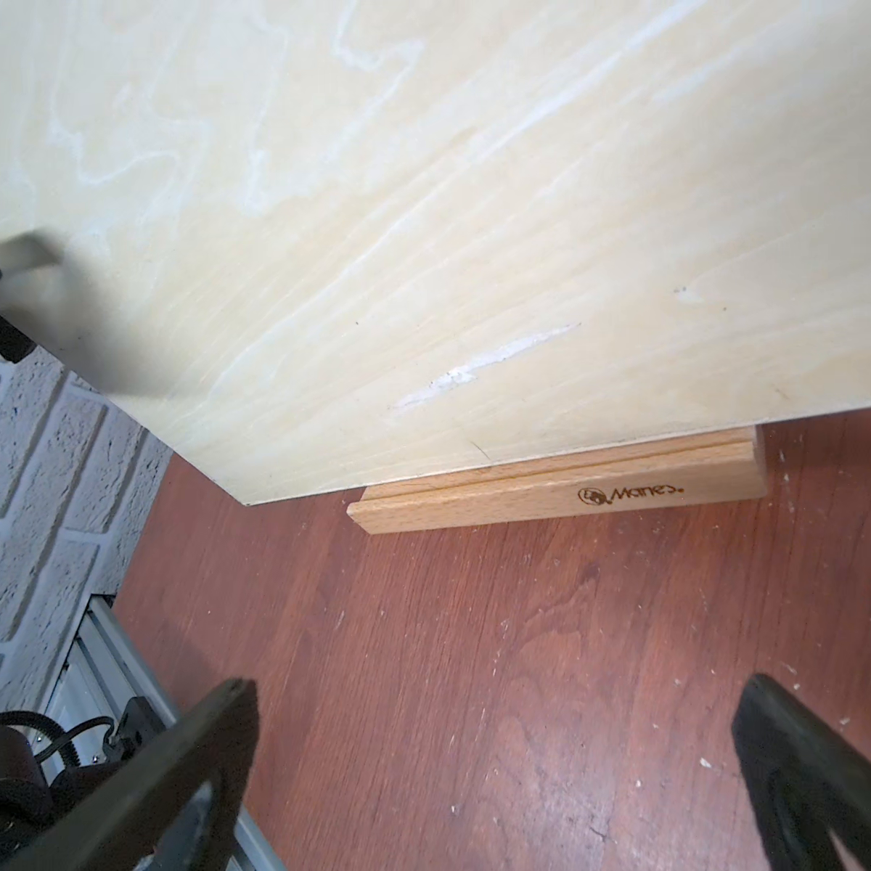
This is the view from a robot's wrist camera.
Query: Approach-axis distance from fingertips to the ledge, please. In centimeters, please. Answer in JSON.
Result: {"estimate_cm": 11.5}
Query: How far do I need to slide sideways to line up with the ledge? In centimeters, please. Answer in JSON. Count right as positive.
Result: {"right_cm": 2.6}
